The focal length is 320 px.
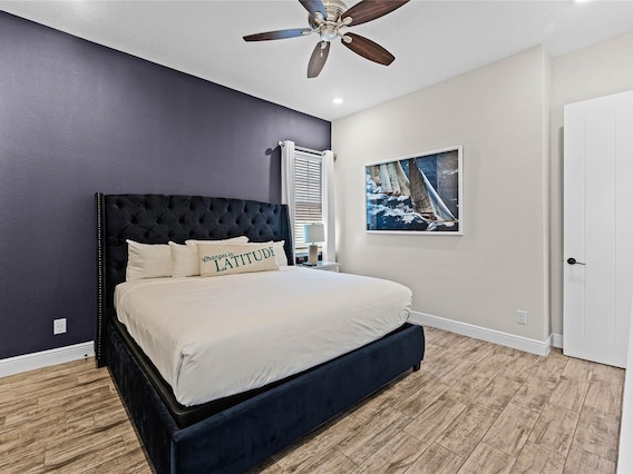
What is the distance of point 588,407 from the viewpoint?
2036 mm

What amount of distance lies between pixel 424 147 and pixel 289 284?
2.44 metres

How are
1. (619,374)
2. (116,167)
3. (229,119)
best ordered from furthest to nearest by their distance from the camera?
(229,119) > (116,167) > (619,374)

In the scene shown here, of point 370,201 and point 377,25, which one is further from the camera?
point 370,201

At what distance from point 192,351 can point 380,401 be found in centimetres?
141

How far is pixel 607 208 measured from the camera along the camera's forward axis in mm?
2632

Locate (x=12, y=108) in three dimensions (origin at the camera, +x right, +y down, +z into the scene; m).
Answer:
(-2.42, -1.03, 2.65)

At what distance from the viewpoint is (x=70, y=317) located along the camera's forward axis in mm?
2903

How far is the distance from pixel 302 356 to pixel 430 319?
2.47 m

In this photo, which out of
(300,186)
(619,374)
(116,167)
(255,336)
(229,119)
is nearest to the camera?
(255,336)

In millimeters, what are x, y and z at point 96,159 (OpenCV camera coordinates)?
(-2019, -713, 3021)

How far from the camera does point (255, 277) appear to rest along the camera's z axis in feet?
9.45

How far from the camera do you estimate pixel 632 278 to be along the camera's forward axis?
2527 mm

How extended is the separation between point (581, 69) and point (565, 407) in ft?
9.57

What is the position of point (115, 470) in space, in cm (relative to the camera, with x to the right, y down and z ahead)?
(-98, 115, 161)

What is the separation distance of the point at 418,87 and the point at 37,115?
12.3 feet

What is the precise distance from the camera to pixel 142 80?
128 inches

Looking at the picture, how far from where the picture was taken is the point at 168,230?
3.30 m

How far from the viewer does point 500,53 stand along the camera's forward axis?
3005 mm

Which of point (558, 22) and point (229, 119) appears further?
point (229, 119)

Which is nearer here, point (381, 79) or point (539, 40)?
point (539, 40)

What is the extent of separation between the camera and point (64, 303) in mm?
2871

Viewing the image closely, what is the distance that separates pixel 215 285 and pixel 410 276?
95.4 inches
